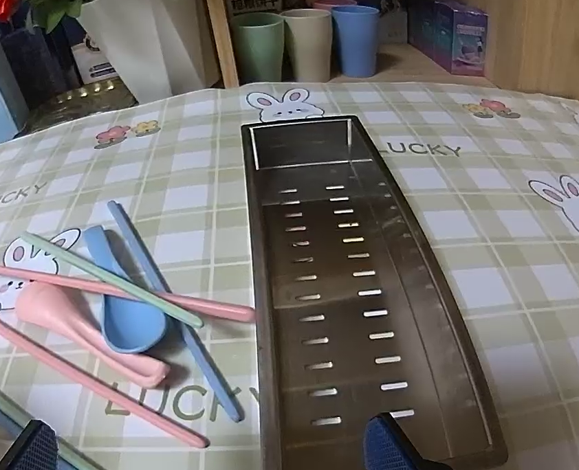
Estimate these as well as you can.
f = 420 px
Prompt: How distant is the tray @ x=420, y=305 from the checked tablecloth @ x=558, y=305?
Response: 10.7 centimeters.

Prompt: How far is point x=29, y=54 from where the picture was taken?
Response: 61.3 centimeters.

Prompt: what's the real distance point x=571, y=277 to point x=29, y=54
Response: 82.2 centimeters.

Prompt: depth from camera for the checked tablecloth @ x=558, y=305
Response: 23.9 centimeters.

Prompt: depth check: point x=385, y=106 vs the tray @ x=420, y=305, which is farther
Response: Point x=385, y=106.

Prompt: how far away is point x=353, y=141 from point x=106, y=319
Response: 23.5 centimeters.

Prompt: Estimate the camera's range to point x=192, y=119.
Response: 46.1 centimeters.

